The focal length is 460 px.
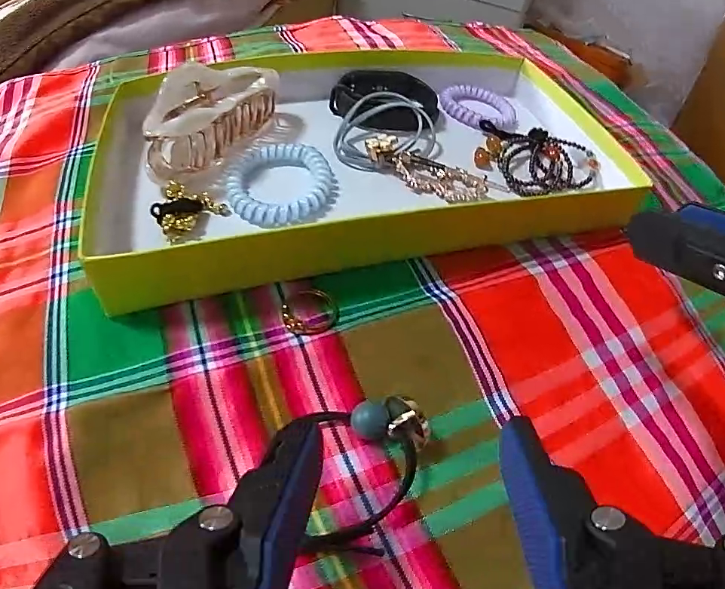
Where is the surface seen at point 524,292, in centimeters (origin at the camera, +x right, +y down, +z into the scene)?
(7.3, -0.1, 19.9)

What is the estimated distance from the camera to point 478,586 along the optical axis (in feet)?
0.41

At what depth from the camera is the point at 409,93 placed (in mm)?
289

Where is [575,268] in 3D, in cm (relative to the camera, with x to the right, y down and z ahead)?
(10.6, -1.3, 21.5)

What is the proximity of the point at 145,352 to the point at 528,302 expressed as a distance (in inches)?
6.37

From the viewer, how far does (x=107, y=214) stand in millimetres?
189

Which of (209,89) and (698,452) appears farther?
(209,89)

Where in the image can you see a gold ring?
(309, 311)

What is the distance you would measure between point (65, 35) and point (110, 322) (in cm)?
43.4

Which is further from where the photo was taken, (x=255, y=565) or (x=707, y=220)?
(x=707, y=220)

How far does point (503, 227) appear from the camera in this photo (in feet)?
0.67

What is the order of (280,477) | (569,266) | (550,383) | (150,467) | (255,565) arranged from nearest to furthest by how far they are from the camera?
(255,565) → (280,477) → (150,467) → (550,383) → (569,266)

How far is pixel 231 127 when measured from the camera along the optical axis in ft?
0.72

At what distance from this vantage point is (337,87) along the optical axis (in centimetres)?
25.7

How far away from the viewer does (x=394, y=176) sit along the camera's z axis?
237 mm

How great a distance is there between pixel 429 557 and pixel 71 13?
0.62 metres

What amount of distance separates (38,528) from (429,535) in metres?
0.14

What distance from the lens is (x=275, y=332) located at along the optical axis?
0.18m
